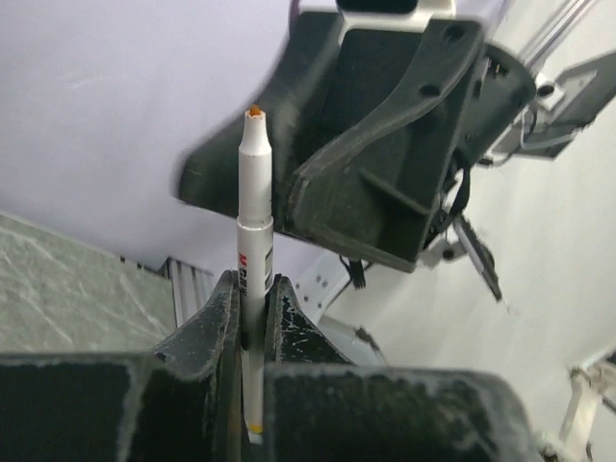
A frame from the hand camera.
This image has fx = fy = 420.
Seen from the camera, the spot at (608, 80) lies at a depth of 66 cm.
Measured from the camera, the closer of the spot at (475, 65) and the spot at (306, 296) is the spot at (475, 65).
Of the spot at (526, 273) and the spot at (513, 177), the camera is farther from the spot at (526, 273).
